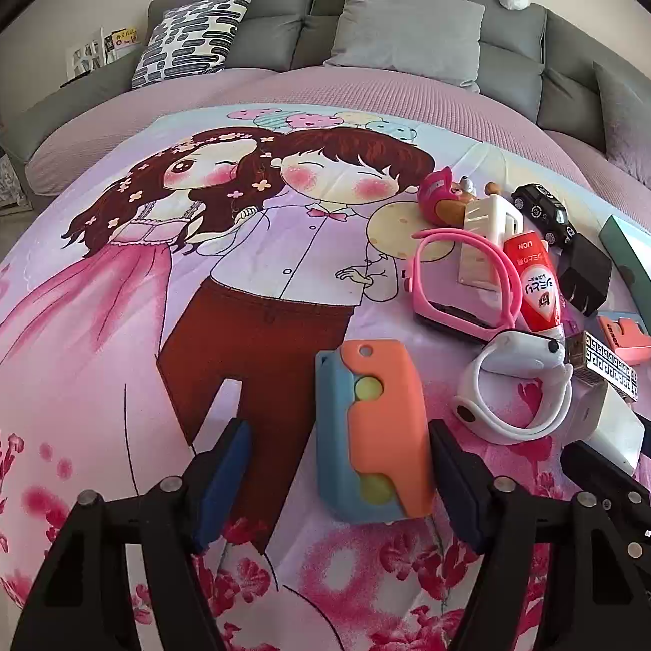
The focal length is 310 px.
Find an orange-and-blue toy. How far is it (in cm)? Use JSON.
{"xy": [373, 448], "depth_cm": 9.9}
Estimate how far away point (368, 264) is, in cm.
16.8
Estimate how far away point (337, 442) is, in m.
0.10
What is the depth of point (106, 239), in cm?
17.0
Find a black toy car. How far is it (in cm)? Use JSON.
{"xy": [532, 200], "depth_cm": 20.1}
